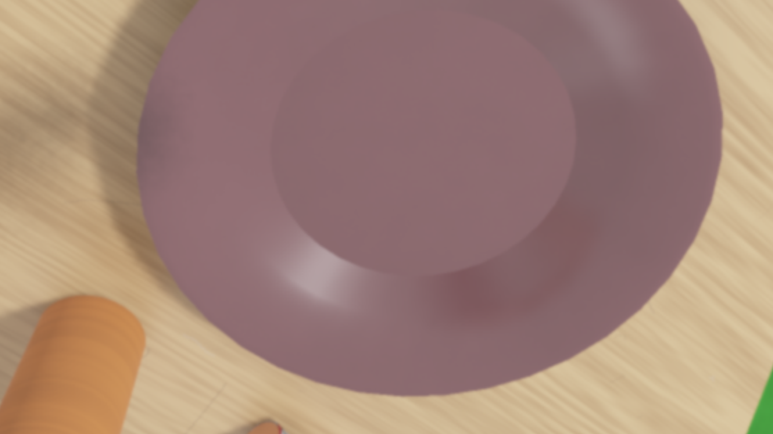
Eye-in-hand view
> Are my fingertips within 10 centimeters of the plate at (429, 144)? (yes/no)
No
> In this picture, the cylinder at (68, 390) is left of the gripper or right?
left
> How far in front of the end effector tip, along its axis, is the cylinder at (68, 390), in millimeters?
101
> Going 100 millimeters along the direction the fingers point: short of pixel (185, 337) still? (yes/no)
Yes
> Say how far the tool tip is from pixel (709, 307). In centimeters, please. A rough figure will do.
22
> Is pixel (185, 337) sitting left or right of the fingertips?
left
